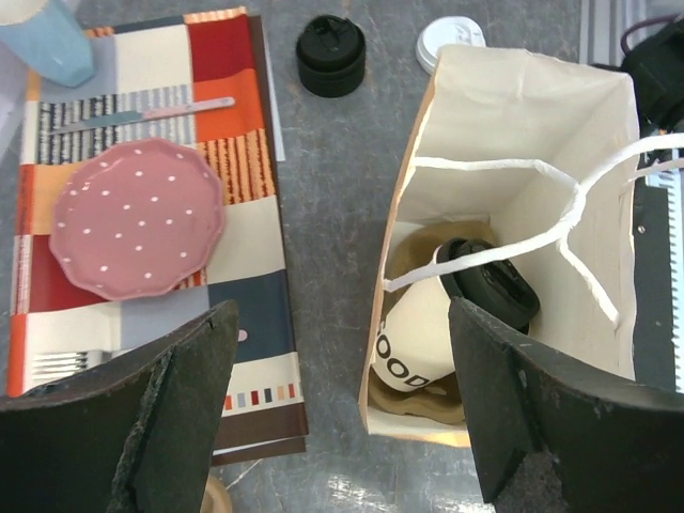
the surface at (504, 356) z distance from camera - 9.7 cm
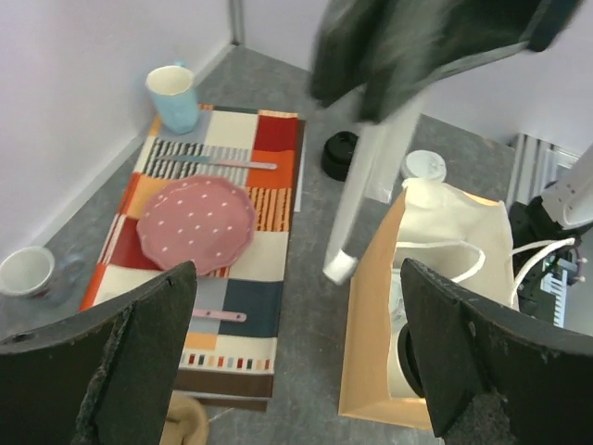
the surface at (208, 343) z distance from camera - 54.0 cm
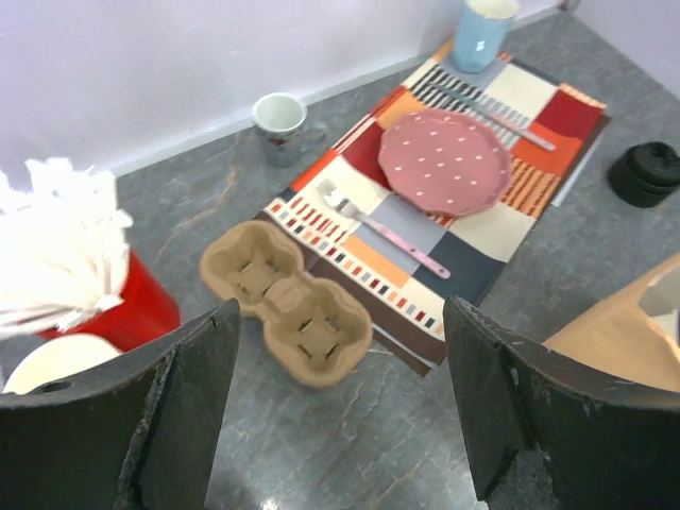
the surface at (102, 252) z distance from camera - 34.6 cm
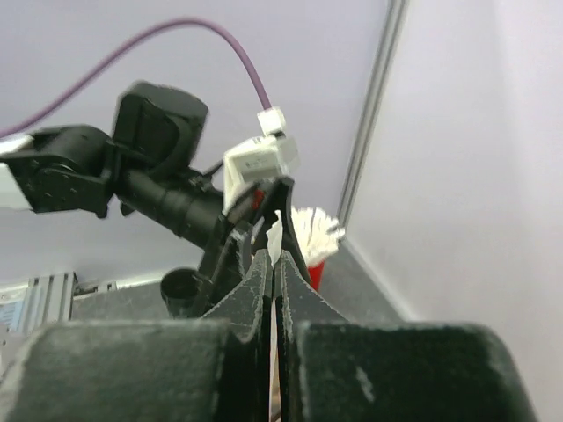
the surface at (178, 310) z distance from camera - 67.2 cm
